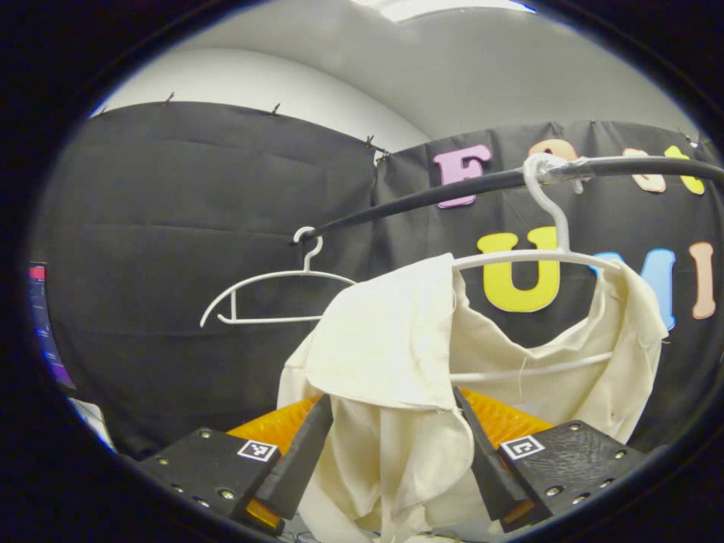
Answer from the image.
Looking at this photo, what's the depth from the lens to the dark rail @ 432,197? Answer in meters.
~0.229 meters
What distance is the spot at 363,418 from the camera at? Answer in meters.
~0.127 meters
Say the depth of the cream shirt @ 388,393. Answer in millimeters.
~94 millimeters
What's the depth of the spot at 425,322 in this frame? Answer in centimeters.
~11.2 centimeters
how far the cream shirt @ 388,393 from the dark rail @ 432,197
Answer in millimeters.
~209 millimeters
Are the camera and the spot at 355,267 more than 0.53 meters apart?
yes
